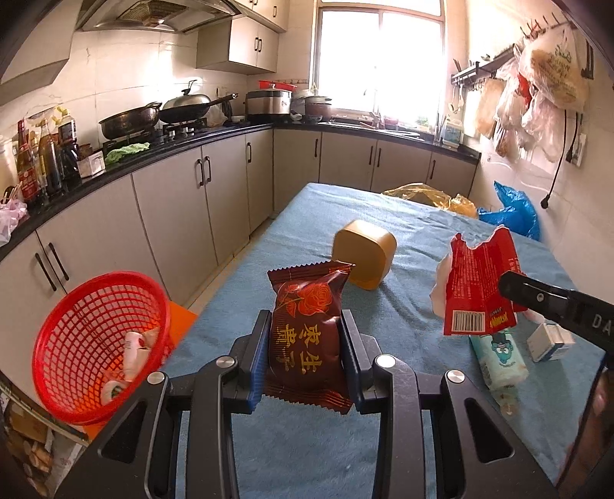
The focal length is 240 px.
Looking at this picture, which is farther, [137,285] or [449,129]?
[449,129]

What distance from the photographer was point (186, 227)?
3.144ft

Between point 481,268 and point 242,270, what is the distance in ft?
0.798

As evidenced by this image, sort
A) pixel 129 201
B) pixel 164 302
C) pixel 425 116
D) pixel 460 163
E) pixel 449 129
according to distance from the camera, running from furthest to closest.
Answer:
pixel 425 116
pixel 449 129
pixel 460 163
pixel 129 201
pixel 164 302

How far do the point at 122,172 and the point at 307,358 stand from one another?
0.814m

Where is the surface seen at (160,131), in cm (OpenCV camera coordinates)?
(-72.0, -61.4, 88.4)

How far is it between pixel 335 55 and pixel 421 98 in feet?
2.759

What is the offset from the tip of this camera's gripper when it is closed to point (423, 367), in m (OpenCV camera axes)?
(0.105, 0.065, 0.042)

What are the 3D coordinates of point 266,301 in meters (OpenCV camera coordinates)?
(-0.039, 0.046, 0.229)

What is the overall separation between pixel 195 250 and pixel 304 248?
91.8cm

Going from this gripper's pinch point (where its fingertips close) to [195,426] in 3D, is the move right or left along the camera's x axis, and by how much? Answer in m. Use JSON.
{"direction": "left", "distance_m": 0.030}

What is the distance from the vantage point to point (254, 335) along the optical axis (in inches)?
3.72

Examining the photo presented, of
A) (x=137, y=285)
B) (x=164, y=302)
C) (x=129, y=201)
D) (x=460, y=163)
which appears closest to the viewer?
(x=164, y=302)

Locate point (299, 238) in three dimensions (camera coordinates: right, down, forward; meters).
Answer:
(-0.008, -0.024, 0.331)

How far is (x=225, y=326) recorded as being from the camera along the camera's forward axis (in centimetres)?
19.9

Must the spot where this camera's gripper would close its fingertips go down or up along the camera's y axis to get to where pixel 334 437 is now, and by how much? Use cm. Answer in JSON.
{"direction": "down", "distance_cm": 9.1}

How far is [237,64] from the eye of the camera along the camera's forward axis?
4.063 ft

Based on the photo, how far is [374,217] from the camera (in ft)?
1.341

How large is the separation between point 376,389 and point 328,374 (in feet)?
0.083

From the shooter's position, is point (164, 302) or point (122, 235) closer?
point (164, 302)

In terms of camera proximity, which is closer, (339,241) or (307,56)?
(339,241)

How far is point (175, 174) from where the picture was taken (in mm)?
802

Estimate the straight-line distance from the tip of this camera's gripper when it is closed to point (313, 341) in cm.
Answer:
3.7

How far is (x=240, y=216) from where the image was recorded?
4.619 ft

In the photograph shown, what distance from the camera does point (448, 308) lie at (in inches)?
6.09

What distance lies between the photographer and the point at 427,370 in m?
0.169

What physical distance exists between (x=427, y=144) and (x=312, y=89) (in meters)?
1.145
